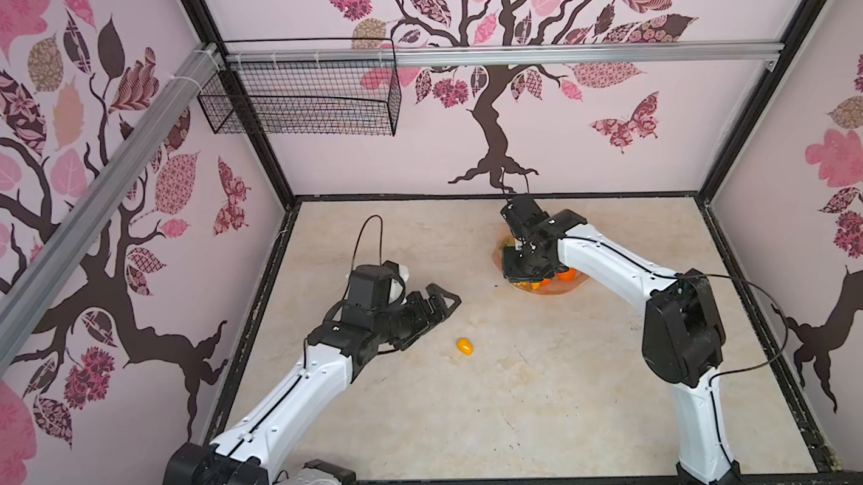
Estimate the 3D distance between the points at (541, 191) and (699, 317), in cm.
72.3
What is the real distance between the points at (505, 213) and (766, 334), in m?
0.71
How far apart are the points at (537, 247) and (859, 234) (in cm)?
58.9
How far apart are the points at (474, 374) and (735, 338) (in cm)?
57.3
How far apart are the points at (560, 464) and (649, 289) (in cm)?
43.2
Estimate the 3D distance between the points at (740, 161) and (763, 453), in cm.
69.9
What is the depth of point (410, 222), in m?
1.18
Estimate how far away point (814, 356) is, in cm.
90.0
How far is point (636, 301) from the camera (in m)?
0.59
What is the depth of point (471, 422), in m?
0.86
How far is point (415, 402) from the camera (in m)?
0.88
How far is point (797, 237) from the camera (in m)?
0.84
